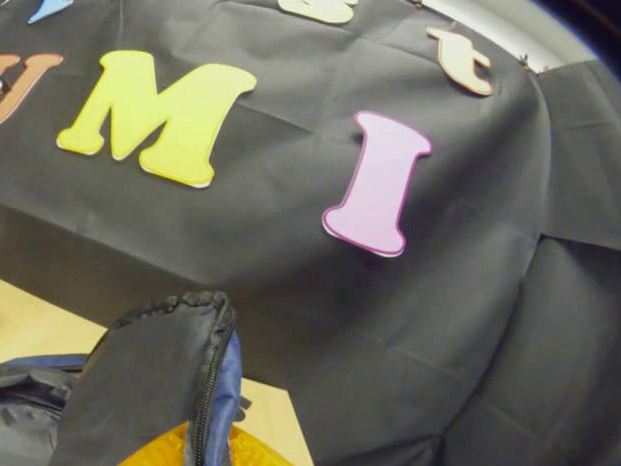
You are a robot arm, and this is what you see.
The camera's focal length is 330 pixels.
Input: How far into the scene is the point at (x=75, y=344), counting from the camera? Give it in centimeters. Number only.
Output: 43
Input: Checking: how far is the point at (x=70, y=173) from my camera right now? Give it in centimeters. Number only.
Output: 53
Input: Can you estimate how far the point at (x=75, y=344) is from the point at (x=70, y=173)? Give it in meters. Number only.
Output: 0.39
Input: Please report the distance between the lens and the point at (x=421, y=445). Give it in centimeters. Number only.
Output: 59
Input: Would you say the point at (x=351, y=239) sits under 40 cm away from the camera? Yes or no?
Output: no
